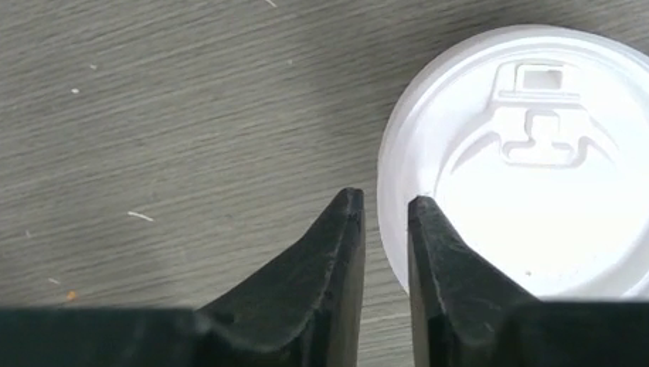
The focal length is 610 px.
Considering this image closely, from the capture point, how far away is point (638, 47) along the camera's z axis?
0.596ft

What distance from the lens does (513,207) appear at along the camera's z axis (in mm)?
169

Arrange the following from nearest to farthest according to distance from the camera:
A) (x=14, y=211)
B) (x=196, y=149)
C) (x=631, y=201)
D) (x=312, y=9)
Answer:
(x=631, y=201) → (x=312, y=9) → (x=196, y=149) → (x=14, y=211)

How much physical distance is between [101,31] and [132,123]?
0.109ft

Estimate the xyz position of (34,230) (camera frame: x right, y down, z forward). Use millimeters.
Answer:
(-110, 17, 250)

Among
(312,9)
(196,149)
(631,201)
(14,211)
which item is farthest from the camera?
(14,211)

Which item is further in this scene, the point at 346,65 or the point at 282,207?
the point at 282,207

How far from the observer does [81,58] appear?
22.0 centimetres

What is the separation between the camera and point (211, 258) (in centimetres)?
23.9

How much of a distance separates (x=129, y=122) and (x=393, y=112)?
0.322ft

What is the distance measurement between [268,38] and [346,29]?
0.087 feet

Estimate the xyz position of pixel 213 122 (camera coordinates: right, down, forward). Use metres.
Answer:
(-0.038, -0.022, 0.220)

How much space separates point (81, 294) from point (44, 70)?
3.50 inches

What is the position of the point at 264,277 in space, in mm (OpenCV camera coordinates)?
(-9, 14, 97)

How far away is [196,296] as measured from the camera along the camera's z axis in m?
0.247

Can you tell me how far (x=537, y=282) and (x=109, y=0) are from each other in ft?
0.545

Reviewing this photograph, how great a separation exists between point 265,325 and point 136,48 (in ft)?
0.535

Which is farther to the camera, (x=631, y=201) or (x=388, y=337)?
(x=388, y=337)

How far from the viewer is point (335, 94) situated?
0.680 feet

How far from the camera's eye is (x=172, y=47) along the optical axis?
8.36 inches

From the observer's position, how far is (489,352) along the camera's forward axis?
43 mm

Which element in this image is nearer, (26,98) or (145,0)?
(145,0)

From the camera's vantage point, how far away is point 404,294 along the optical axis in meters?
0.229
